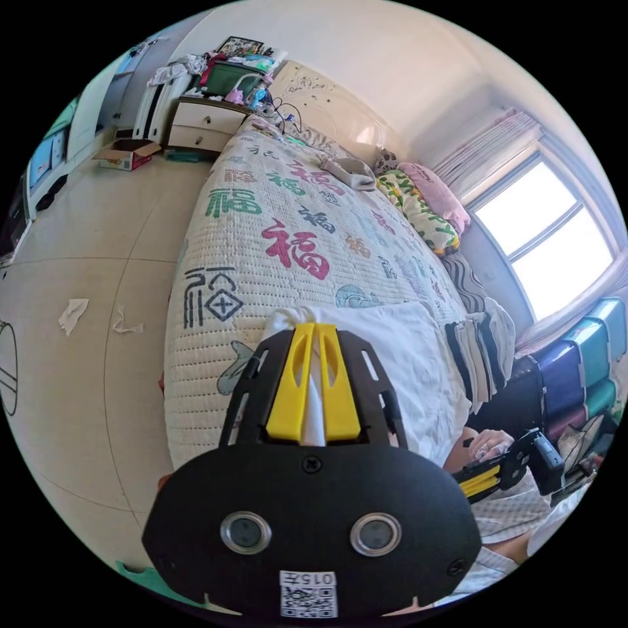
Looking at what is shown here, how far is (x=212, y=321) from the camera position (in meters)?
0.175

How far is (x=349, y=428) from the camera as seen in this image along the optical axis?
0.199 feet

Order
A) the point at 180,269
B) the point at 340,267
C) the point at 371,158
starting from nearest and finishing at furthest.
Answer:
1. the point at 180,269
2. the point at 340,267
3. the point at 371,158

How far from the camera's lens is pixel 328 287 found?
30.1 centimetres

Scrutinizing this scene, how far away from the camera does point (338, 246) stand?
1.262ft

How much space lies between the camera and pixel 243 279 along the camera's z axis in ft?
0.700

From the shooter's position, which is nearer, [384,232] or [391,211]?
[384,232]

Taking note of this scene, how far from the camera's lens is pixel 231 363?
0.539 ft

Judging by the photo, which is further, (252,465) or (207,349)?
(207,349)

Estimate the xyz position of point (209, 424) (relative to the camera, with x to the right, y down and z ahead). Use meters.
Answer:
(-0.097, 0.095, 0.132)

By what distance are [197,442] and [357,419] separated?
154 millimetres

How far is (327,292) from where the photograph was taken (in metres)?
0.294

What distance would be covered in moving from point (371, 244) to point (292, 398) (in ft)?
1.686

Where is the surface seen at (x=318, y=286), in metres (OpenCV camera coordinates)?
(0.003, -0.052, 0.286)

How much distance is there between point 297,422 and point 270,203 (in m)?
0.404

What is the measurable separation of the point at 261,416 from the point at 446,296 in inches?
42.87

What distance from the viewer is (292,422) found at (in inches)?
2.48

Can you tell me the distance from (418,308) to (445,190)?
1.833 m

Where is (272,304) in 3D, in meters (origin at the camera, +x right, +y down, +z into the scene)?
(-0.054, -0.018, 0.219)

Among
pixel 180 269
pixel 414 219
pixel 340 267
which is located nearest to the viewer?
pixel 180 269

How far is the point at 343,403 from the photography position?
7.1 cm

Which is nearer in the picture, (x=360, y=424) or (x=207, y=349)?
(x=360, y=424)

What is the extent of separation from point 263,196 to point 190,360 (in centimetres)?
35.6
